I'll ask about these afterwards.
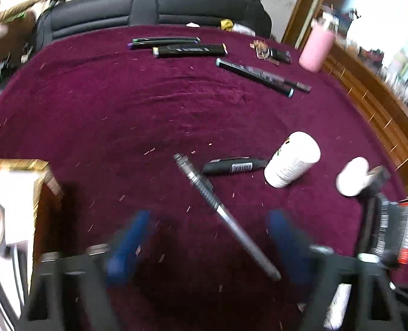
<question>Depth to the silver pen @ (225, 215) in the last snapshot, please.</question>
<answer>15.5 centimetres.</answer>
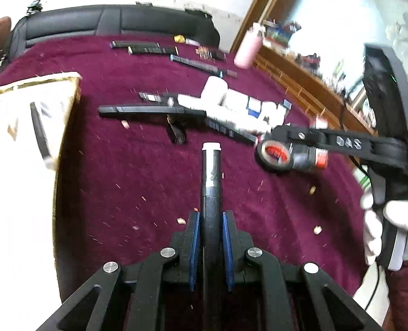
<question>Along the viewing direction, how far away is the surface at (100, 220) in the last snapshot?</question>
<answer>14.1 centimetres.</answer>
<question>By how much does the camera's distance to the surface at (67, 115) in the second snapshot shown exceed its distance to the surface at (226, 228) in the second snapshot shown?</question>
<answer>5.6 centimetres.</answer>
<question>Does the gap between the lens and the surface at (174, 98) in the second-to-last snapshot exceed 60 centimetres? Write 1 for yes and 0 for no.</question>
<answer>0</answer>
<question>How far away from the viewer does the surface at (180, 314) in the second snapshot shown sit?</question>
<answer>11.1 centimetres.</answer>
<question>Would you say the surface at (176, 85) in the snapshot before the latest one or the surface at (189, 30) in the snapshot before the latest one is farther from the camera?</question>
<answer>The surface at (189, 30) in the snapshot before the latest one.</answer>
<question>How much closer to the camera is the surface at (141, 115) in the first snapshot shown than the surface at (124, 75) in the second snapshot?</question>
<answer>11.2 centimetres.</answer>
